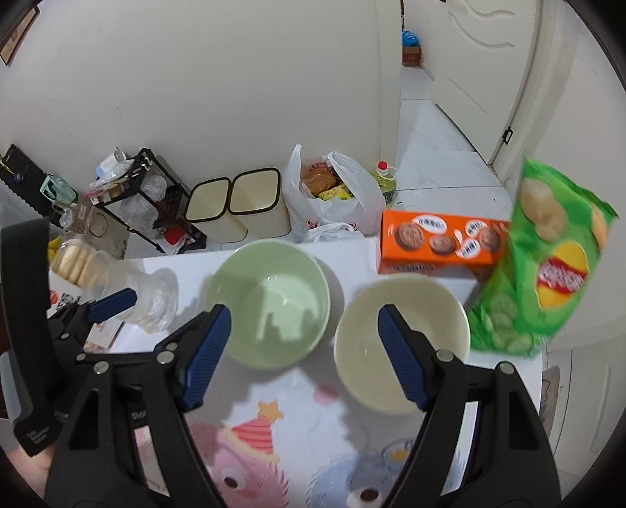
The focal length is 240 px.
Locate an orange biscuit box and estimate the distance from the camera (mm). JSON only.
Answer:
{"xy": [442, 242], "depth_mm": 184}

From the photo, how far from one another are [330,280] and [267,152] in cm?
74.2

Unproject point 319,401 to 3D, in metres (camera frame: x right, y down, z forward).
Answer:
(0.016, 0.151, 0.199)

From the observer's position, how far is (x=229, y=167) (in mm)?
924

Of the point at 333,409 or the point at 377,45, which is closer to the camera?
the point at 333,409

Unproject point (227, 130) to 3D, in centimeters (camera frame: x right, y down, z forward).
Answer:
(-26.5, -40.5, 74.5)

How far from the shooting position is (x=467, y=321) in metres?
0.151

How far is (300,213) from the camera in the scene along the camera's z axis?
84.1 cm

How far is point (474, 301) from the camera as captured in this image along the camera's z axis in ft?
0.659

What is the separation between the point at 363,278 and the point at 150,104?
0.839 metres

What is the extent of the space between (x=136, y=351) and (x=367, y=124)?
2.843 ft

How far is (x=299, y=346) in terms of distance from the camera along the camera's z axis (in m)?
0.208

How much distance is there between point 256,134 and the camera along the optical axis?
77.3 centimetres

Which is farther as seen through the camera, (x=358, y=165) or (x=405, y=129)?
(x=405, y=129)

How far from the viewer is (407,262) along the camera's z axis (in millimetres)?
193

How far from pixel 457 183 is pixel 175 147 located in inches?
50.96

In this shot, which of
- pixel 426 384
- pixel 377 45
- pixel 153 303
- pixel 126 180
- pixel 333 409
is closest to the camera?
pixel 426 384

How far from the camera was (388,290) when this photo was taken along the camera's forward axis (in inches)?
7.44

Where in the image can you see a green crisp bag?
[548,266]
